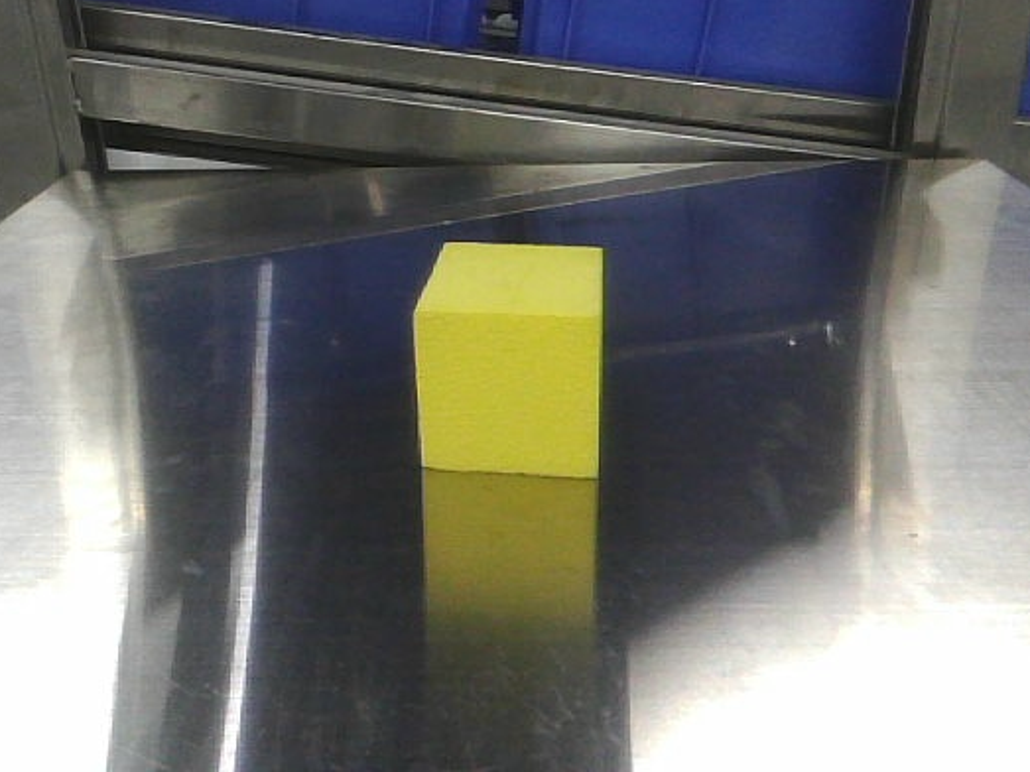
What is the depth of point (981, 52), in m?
0.633
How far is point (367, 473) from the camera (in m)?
0.331
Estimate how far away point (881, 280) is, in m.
0.734
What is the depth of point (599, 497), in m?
0.324
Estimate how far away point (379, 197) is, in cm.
68.3
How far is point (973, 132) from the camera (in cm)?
64.9
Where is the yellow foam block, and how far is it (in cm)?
(509, 335), 30.7 cm
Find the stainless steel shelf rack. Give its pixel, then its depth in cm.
(245, 186), 68.0 cm
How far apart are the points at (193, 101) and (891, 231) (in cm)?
50.7
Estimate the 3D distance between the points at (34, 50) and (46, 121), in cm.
4.6
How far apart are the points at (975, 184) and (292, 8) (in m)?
0.505
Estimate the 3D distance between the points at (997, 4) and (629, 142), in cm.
24.9
